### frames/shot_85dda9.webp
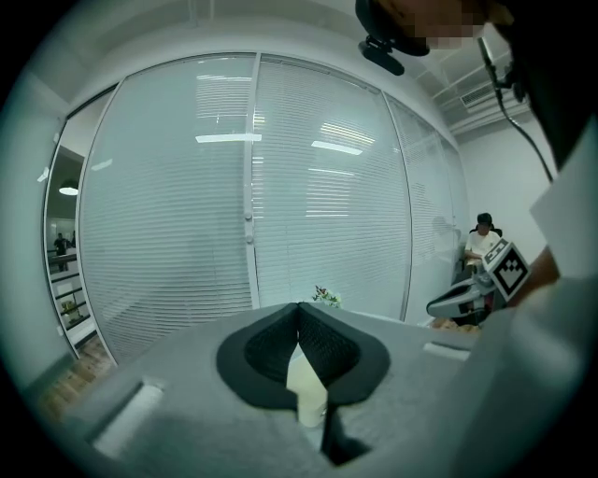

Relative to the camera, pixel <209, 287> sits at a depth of 0.53 m.
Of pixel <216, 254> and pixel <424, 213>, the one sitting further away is pixel <424, 213>.
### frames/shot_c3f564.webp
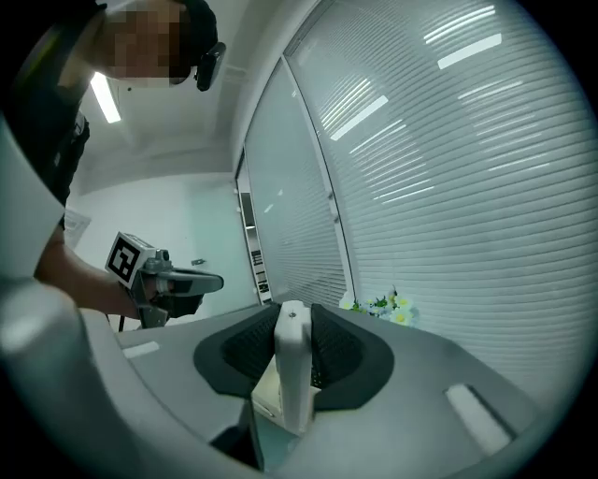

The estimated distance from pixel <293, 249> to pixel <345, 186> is 0.53 m.
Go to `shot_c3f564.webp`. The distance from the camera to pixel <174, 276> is 0.16 m.
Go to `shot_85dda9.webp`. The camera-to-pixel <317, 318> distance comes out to 0.07 m.
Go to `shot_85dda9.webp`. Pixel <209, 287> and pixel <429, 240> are 1.68 m apart.
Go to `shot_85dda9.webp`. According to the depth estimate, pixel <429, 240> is 1.03 m from the camera.
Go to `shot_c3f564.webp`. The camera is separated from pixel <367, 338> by 0.04 m.
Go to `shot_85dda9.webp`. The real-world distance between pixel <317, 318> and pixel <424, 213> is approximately 1.42 m.
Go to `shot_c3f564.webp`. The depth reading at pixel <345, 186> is 0.50 m.
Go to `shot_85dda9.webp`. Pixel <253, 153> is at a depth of 0.57 m.
